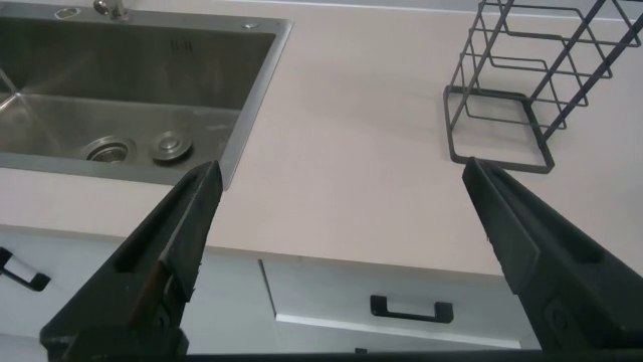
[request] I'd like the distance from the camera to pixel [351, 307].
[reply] 439 millimetres
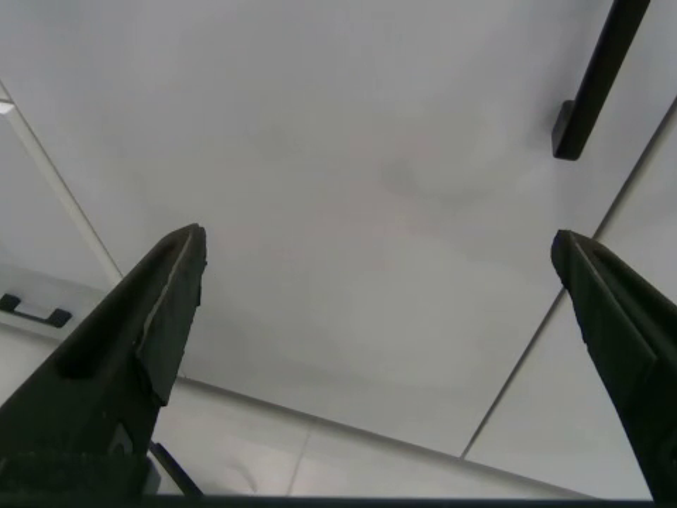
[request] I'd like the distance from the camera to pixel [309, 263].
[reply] 386 millimetres
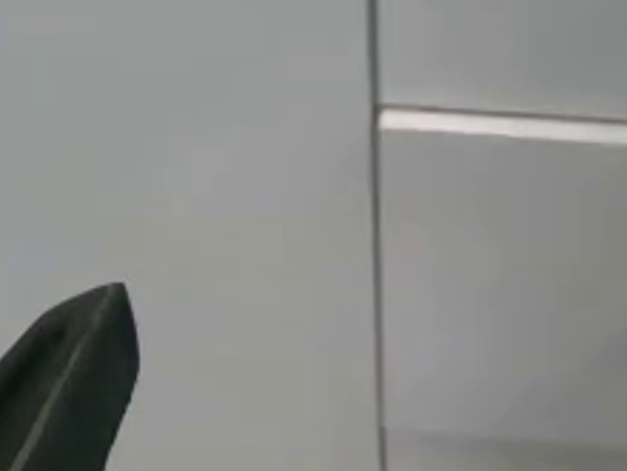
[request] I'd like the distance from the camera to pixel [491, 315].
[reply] 460 millimetres
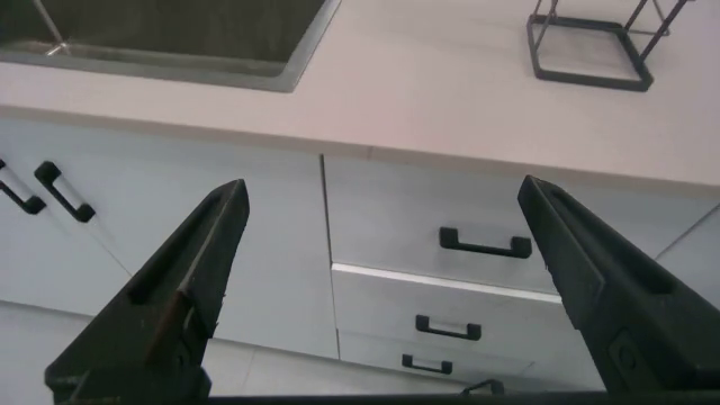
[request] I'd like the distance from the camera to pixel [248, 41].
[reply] 720 millimetres
